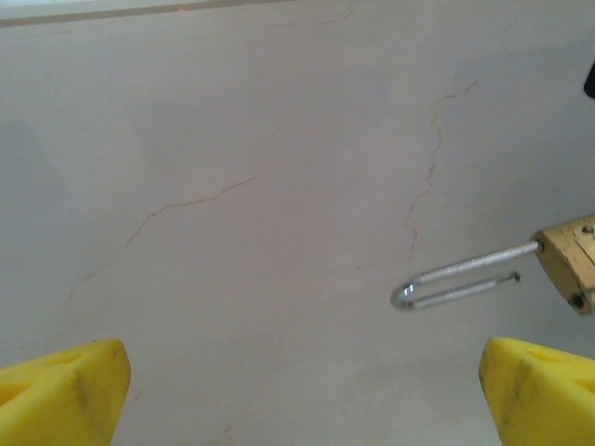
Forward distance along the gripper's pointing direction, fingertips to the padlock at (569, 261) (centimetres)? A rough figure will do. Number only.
3
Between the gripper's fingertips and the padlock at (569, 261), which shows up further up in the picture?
the padlock at (569, 261)
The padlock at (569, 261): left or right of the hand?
right
